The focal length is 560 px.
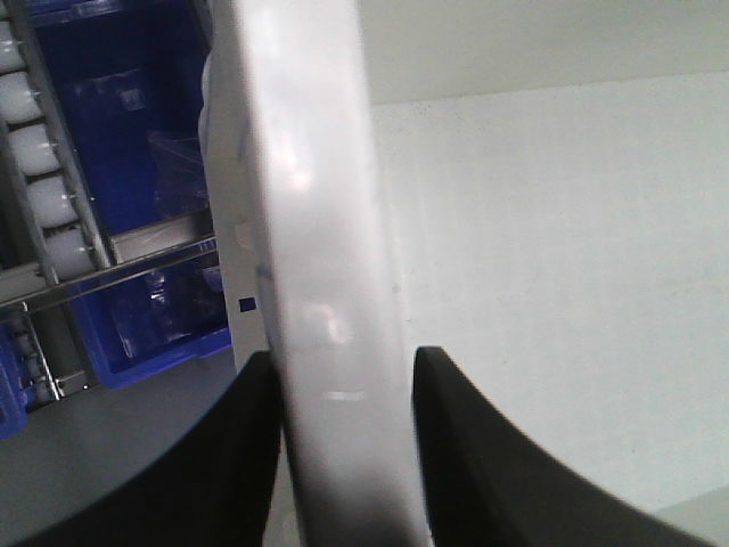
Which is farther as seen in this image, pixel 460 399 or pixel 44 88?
pixel 44 88

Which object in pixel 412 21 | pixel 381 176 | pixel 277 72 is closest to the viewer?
pixel 277 72

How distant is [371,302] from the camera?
8.7 cm

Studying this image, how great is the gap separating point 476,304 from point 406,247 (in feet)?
0.17

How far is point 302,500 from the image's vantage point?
71mm

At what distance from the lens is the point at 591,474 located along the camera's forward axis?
1.052 ft

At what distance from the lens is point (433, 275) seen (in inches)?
12.00

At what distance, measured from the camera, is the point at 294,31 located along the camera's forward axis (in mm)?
83

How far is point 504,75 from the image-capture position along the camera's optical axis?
0.929ft

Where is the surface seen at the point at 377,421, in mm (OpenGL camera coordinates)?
(4, -27, -86)

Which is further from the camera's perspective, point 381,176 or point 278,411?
point 381,176

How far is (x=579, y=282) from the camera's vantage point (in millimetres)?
328

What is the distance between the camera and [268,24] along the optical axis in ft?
0.27

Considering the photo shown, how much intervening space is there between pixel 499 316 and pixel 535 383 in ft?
0.14

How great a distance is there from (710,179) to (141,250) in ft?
1.25

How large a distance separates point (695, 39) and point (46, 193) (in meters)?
0.39

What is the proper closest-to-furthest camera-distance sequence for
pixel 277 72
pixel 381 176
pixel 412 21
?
pixel 277 72 < pixel 412 21 < pixel 381 176

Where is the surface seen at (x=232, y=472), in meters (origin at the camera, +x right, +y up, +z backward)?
(-0.015, -0.030, -0.075)

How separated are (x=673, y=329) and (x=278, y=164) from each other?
13.31 inches

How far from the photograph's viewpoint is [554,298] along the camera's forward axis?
0.32 m

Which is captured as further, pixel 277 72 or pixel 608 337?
pixel 608 337

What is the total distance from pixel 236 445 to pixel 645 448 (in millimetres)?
328

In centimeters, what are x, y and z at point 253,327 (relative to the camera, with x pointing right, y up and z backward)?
(-3.8, -3.2, -22.2)
